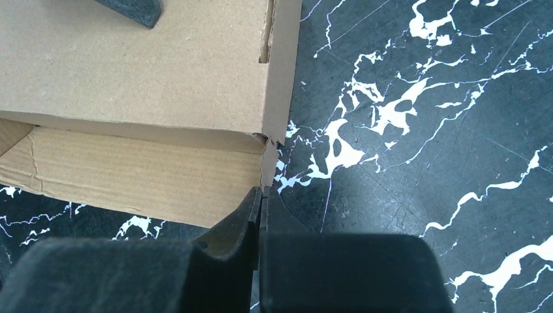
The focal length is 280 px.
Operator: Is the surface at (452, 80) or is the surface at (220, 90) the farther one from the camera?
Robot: the surface at (452, 80)
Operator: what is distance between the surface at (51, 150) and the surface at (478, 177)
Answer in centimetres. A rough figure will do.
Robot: approx. 27 centimeters
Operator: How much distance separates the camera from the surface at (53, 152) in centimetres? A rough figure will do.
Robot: approx. 20 centimeters
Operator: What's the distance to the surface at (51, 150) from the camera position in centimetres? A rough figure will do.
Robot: approx. 20 centimeters
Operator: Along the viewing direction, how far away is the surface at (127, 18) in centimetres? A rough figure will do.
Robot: approx. 14 centimeters
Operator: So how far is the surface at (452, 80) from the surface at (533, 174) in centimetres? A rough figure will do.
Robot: approx. 6 centimeters
